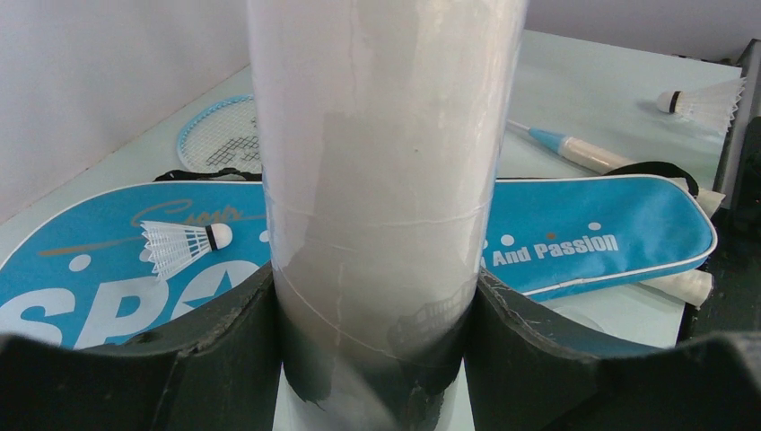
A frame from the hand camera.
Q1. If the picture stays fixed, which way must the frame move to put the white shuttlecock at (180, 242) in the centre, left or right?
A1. left

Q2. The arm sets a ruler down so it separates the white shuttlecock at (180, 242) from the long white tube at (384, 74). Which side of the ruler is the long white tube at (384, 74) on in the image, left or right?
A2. right

